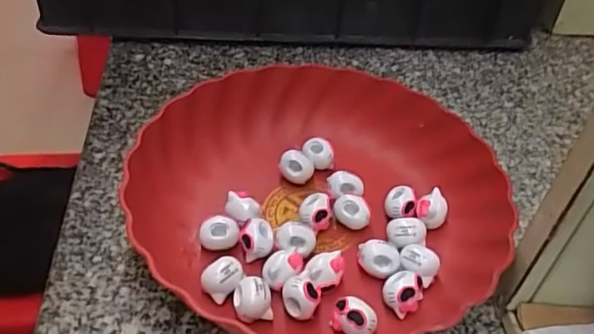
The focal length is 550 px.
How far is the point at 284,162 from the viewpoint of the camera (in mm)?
405

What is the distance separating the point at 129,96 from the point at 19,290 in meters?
0.29

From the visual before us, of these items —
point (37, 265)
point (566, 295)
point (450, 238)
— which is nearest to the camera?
point (566, 295)

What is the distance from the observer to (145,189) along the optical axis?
36.3cm

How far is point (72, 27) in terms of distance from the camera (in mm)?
534

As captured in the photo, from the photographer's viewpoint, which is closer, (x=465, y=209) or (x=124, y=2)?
(x=465, y=209)

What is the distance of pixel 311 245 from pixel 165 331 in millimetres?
102

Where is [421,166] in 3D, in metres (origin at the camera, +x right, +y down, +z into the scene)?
(0.095, 0.000, 0.423)

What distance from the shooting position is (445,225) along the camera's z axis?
390mm

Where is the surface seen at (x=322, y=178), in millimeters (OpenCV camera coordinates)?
(19, 9, 423)

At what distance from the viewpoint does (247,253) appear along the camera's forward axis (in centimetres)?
35.0

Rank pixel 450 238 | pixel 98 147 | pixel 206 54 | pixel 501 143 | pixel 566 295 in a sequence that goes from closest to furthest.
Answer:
pixel 566 295 < pixel 450 238 < pixel 98 147 < pixel 501 143 < pixel 206 54

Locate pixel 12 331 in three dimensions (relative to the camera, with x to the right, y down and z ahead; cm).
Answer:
(-31.0, 18.0, 60.4)

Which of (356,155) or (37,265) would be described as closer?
(356,155)

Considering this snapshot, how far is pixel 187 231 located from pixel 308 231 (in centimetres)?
8.2

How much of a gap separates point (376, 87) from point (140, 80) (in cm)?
21.5

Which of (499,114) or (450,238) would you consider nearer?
(450,238)

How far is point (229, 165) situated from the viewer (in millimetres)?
430

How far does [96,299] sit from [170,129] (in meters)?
0.13

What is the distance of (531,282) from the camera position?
31.4 cm

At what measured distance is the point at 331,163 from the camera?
0.42m

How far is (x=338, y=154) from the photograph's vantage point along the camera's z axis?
44.9cm

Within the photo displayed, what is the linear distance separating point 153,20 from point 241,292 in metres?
0.37
